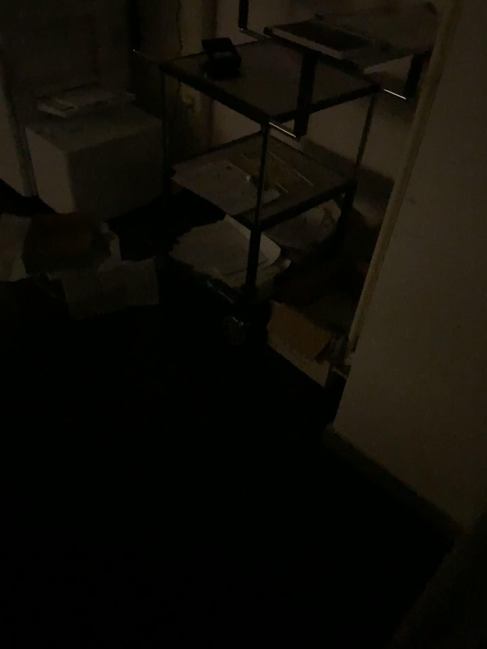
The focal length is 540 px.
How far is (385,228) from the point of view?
4.30 ft

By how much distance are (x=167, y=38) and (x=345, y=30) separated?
1468 mm

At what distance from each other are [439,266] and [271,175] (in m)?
0.90

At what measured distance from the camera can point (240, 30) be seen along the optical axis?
2.30 metres

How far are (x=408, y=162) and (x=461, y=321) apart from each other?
0.38 m

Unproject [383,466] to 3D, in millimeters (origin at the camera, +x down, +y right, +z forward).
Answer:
(456, 430, 1657)

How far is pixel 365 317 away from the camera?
1.45 meters

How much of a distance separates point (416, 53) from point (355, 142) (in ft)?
2.63

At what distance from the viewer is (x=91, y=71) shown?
8.40 feet

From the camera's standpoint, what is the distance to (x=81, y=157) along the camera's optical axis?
2.35m

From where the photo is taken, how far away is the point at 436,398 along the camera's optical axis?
136cm

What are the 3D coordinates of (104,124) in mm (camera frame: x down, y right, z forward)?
(-889, -636, 2486)

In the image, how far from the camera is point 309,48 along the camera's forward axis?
4.05ft

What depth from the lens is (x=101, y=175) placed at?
2.45 m

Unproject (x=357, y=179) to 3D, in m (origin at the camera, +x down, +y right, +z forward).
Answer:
(-0.55, 0.46, 2.17)

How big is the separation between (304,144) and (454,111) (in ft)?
3.82

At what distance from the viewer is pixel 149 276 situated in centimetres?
233
